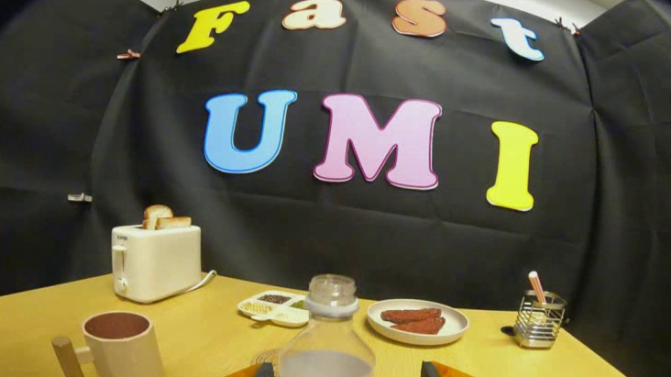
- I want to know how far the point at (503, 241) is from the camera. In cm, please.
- 71.3 centimeters
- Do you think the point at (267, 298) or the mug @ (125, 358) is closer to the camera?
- the mug @ (125, 358)
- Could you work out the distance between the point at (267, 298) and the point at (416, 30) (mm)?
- 1014 millimeters
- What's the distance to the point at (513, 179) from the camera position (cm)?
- 73.9 centimeters
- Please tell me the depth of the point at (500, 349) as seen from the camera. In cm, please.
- 35.4 centimeters
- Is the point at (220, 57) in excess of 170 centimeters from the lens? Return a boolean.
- false
